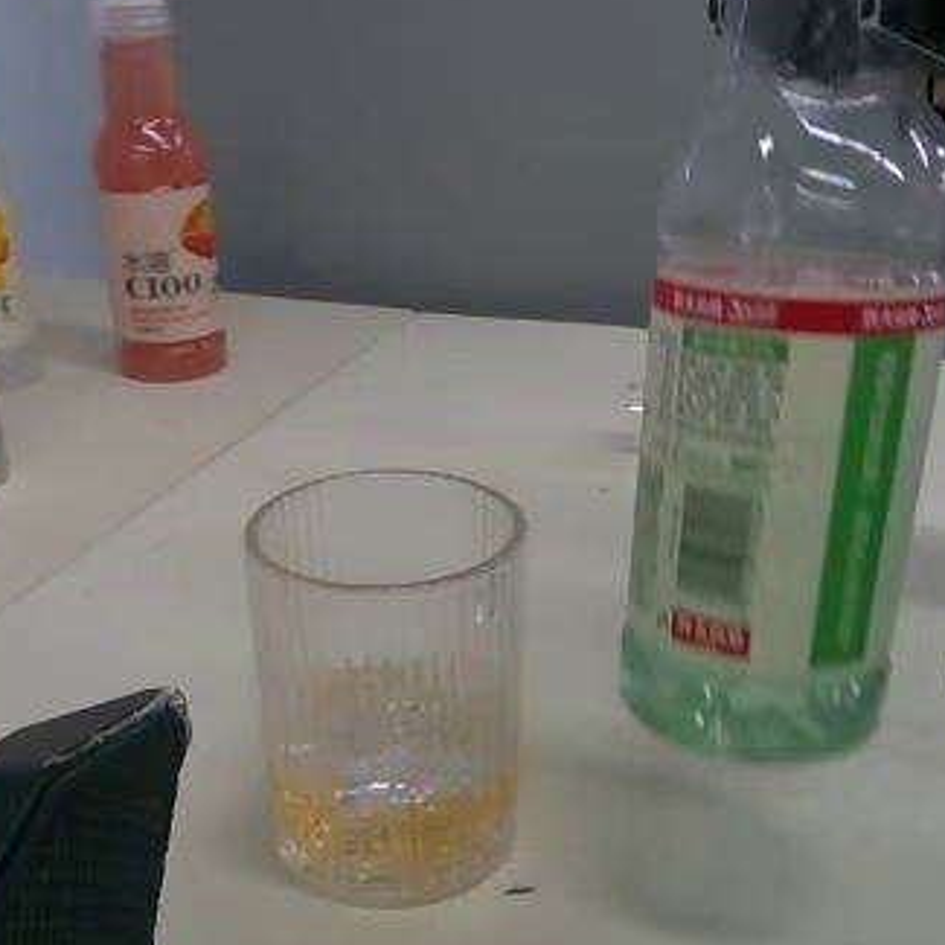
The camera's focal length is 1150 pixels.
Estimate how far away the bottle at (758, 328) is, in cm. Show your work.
Physical span ~ 5.7 cm
Opposite edges: (653, 320), (940, 344)
Span in pixels = sqrt((940 - 653)**2 + (344 - 320)**2) = 288 px
Distance from the camera = focal length * physical span / span in pixels = 1150 * 5.7 / 288 = 22.8 cm
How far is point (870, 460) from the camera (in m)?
0.23
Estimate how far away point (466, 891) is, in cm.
30.0
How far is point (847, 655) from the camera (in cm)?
25.0
